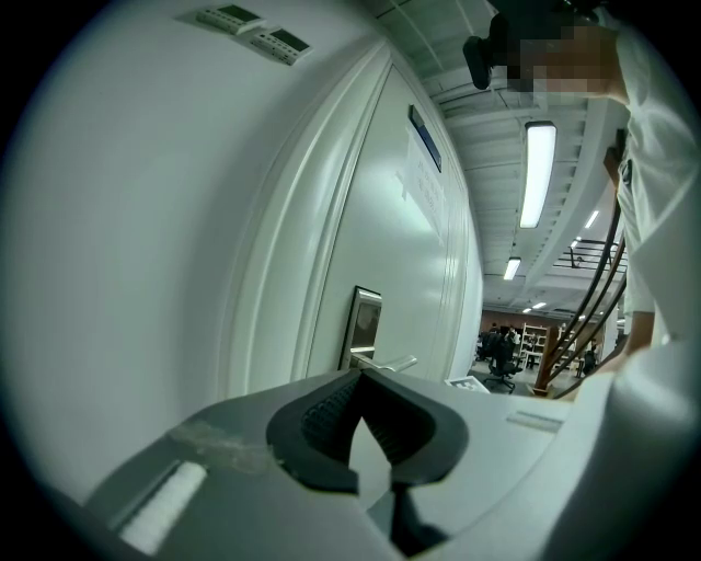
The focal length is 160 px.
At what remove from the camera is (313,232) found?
0.195 metres

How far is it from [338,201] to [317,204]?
0.045m

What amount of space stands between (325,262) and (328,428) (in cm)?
18.3

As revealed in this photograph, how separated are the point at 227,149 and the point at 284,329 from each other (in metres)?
0.199

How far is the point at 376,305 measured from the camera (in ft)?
0.958

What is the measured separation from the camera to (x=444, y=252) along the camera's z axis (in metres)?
0.605

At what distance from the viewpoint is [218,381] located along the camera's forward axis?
0.403 ft

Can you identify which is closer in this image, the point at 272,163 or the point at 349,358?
the point at 272,163

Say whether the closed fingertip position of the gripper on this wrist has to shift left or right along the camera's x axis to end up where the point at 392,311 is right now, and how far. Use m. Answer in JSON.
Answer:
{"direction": "right", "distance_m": 0.082}

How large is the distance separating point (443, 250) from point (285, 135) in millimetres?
625

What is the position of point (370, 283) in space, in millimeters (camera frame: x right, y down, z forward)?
(33, 2, 297)

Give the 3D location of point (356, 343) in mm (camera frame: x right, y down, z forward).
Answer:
(7, 102, 263)

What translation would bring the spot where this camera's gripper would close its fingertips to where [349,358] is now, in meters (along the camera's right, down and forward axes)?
(-0.012, 0.071, 0.144)

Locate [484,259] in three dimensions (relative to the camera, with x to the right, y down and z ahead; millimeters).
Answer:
(2273, -397, 2391)

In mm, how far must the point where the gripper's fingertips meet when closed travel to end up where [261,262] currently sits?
118

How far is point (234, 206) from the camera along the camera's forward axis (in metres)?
0.132

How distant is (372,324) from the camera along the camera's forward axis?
0.945ft

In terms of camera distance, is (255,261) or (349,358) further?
(349,358)

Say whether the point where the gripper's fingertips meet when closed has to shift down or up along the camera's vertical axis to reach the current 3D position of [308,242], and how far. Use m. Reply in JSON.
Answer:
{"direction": "up", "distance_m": 0.100}

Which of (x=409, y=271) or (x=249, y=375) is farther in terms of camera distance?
(x=409, y=271)

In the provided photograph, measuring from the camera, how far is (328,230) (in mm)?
215

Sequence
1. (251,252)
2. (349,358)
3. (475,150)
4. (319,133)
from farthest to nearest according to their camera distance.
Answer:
(475,150), (349,358), (319,133), (251,252)

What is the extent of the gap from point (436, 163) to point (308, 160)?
24.43 inches

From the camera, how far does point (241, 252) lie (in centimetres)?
13.8

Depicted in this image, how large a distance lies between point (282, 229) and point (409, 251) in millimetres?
320

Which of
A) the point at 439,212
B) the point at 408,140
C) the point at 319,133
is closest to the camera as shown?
the point at 319,133

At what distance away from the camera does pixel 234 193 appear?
0.424 feet
